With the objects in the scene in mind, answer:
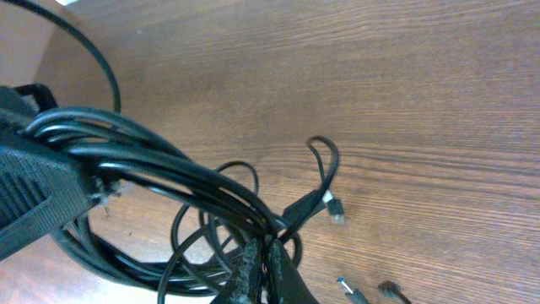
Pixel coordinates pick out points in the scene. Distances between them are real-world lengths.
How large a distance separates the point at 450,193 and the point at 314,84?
0.593 feet

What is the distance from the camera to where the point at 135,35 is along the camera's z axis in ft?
1.781

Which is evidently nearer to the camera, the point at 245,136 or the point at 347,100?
the point at 347,100

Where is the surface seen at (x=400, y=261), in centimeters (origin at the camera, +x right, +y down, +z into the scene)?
(11.6, 9.6, 23.7)

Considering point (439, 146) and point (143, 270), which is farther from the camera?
point (439, 146)

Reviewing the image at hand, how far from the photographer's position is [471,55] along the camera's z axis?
0.259 metres

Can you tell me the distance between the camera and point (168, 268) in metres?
0.121

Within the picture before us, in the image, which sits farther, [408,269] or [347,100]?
[347,100]

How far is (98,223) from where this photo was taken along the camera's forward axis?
428mm

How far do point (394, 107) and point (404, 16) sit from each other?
0.110m

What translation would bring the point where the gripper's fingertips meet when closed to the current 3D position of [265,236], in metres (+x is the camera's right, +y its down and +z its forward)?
(-0.001, -0.004, 0.003)

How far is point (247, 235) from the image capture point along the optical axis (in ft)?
0.337

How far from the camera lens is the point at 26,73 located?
0.676 meters

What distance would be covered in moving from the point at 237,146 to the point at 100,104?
345mm

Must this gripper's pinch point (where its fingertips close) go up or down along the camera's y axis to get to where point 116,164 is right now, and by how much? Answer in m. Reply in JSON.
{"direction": "up", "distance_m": 0.031}

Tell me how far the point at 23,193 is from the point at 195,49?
1.315ft

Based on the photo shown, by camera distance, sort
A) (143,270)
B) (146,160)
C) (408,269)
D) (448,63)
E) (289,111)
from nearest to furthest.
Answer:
1. (146,160)
2. (143,270)
3. (408,269)
4. (448,63)
5. (289,111)

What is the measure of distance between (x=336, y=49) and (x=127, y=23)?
47.1cm

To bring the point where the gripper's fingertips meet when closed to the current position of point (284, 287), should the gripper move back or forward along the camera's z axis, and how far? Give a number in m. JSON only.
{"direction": "back", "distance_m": 0.034}

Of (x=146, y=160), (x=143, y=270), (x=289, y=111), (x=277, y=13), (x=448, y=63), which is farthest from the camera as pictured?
(x=277, y=13)

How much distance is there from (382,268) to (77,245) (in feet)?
0.761

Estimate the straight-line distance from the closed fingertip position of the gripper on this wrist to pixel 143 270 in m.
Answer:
0.064

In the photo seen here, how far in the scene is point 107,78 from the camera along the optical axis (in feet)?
1.777

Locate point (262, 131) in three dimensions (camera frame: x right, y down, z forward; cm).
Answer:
(-0.6, -2.5, 34.0)

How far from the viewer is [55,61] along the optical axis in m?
0.679

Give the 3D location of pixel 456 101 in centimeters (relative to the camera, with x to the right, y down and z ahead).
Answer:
(17.6, -4.6, 25.4)

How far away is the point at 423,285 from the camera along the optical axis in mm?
225
